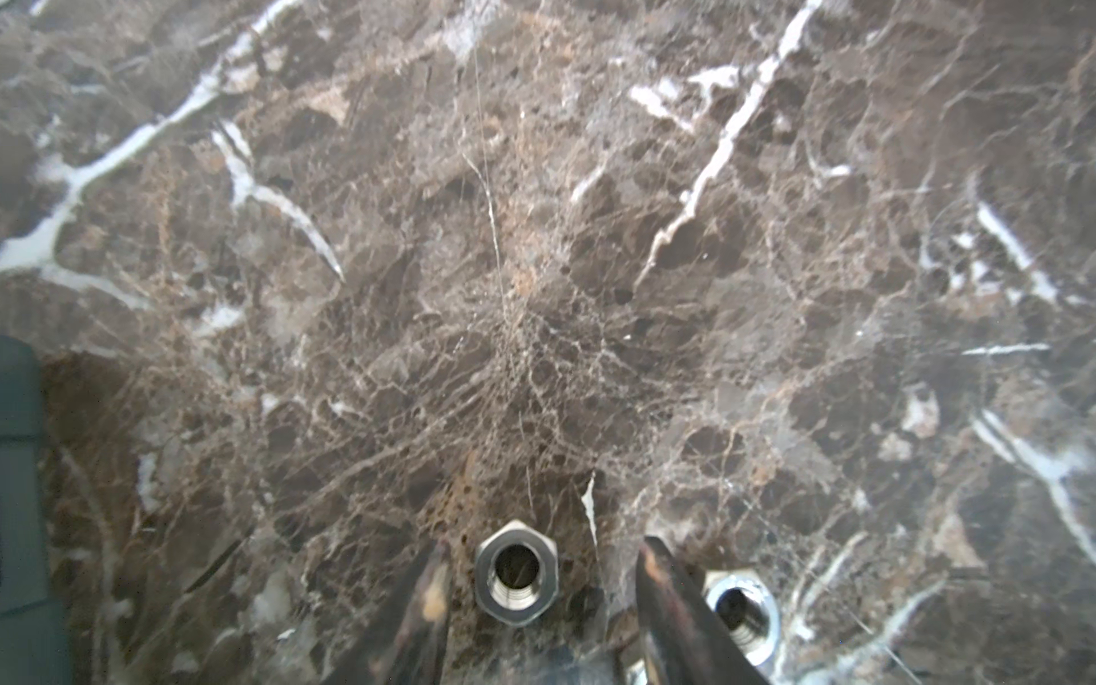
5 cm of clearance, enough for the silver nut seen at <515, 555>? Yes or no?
Yes
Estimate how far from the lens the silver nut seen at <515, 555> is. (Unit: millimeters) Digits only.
109
